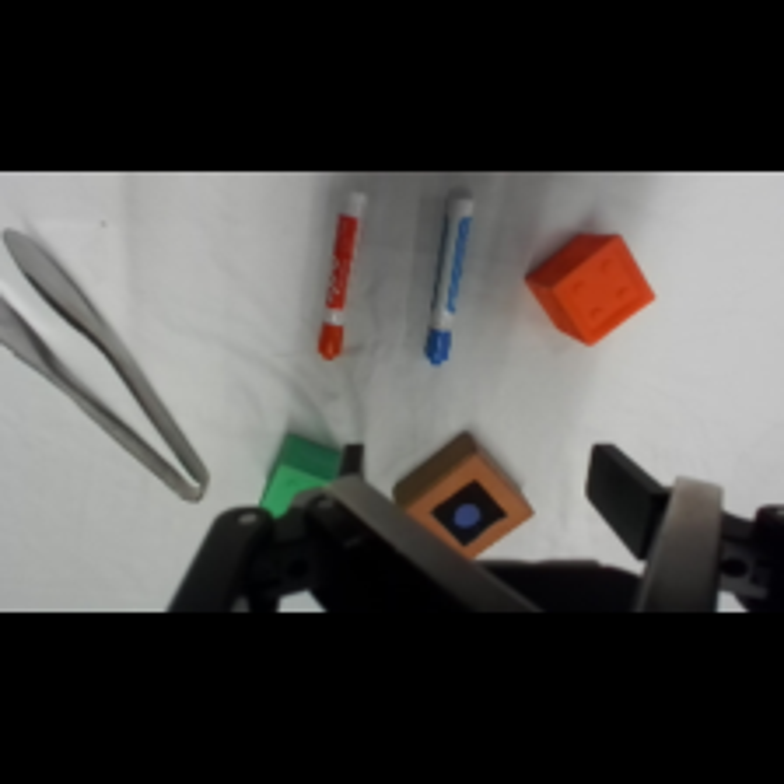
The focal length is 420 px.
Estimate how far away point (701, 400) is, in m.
0.39
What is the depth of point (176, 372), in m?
0.34
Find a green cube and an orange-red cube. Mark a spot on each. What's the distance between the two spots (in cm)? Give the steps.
Green cube: at (302, 470), depth ≈ 33.0 cm
Orange-red cube: at (593, 285), depth ≈ 29.6 cm
Offset in the image plane ≈ 25.0 cm
Depth offset = 33.0 - 29.6 = 3.4 cm
Distance = √(offset in the image plane² + depth offset²) = √(25.0² + 3.4²) = 25.2 cm
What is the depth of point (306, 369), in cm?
35.0
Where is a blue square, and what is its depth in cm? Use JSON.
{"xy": [463, 502], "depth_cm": 36.7}
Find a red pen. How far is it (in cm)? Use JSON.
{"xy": [337, 274], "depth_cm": 31.1}
